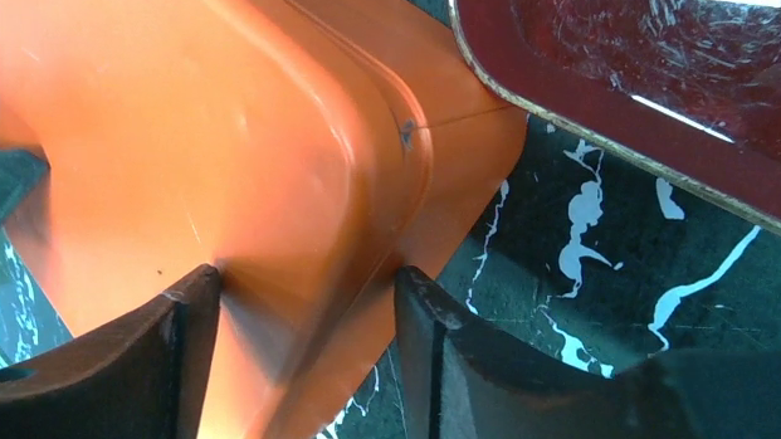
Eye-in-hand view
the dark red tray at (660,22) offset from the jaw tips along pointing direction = 28 millimetres
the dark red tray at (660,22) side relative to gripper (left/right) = Right
